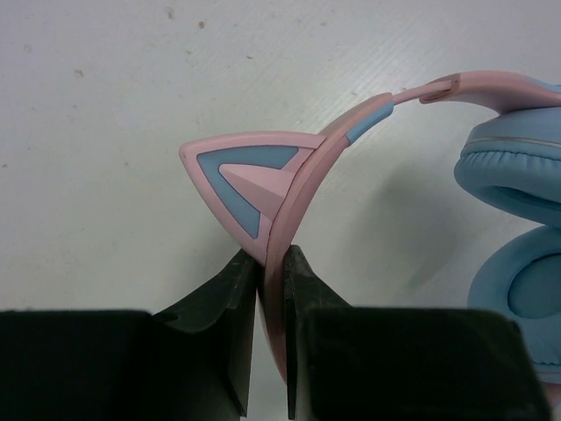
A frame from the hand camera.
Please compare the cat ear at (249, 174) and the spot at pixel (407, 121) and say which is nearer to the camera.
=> the cat ear at (249, 174)
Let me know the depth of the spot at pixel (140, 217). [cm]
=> approx. 28 cm
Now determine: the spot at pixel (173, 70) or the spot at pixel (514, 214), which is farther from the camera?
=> the spot at pixel (173, 70)
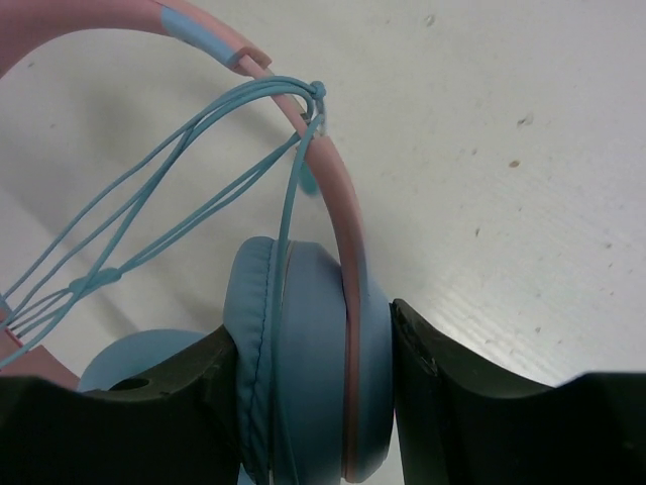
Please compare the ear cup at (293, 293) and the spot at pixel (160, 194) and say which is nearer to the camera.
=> the ear cup at (293, 293)
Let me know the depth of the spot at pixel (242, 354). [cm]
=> approx. 10 cm
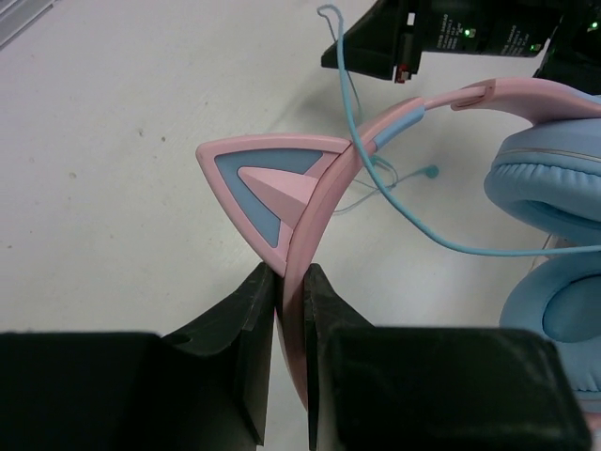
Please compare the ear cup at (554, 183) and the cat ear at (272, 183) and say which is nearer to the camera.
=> the cat ear
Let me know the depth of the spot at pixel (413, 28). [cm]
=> approx. 33 cm
